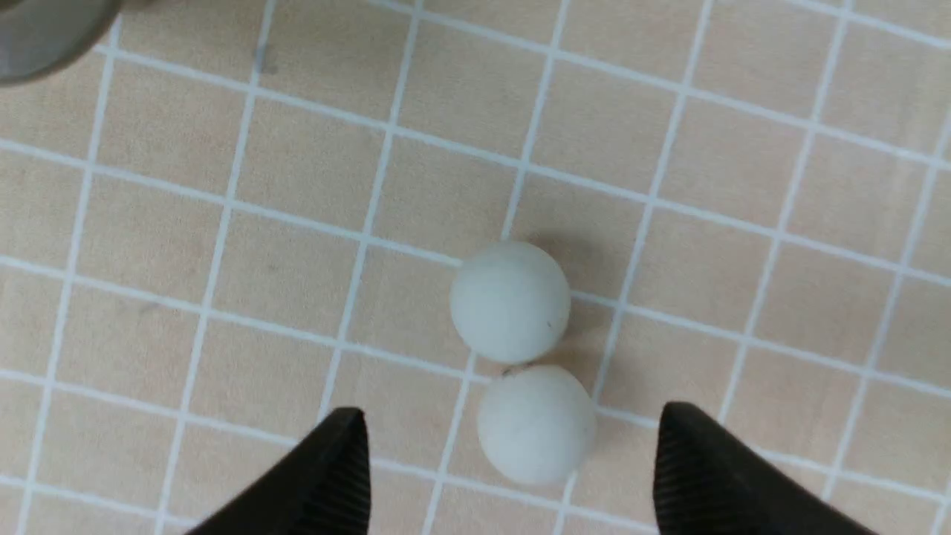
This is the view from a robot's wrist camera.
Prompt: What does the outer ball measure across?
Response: ~1.5 in

